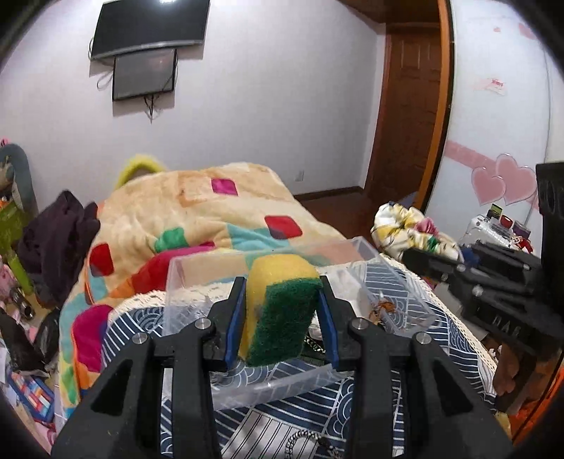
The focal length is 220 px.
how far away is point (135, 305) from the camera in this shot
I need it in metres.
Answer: 0.23 m
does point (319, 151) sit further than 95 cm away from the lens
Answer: yes
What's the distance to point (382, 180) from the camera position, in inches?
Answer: 81 in
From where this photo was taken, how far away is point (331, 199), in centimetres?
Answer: 214 cm
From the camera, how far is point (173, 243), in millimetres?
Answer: 481 mm
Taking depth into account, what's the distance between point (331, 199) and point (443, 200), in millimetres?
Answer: 1222 mm
